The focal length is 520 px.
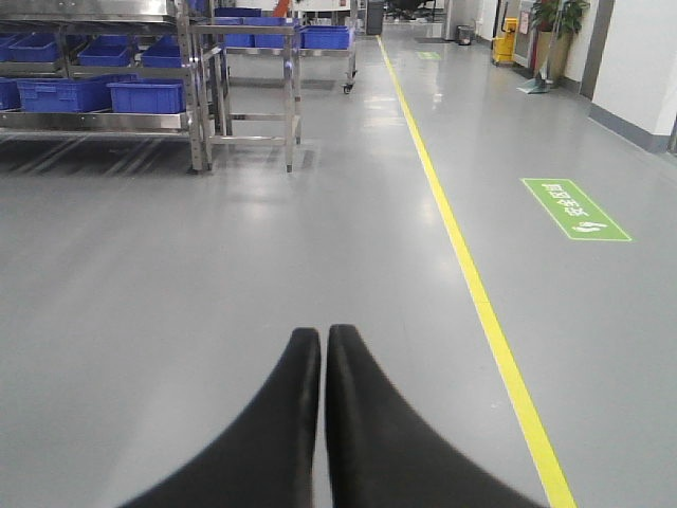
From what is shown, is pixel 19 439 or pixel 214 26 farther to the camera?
pixel 214 26

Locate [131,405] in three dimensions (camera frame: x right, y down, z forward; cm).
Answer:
(-50.5, 45.4, 136.3)

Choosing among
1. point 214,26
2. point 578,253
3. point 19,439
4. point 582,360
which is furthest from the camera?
point 214,26

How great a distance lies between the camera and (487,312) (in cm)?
175.3

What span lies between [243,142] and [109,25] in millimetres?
988

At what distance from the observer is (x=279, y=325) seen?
1691 mm

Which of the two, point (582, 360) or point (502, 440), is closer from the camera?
point (502, 440)

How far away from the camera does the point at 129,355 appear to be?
1550 mm

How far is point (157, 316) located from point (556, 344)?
126.6 centimetres

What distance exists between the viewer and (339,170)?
10.055ft

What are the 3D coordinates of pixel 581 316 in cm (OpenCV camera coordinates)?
(84.1, 28.8, 175.3)

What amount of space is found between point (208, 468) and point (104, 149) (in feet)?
11.914

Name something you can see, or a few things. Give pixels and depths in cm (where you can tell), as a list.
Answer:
- wall (635,64)
- steel-framed shelf (195,100): 280.1 cm

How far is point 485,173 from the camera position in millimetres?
3062

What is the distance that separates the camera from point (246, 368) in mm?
1497

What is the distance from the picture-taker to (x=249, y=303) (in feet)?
5.926

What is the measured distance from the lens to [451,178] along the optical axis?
298.1 cm

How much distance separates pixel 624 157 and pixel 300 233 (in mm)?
2327
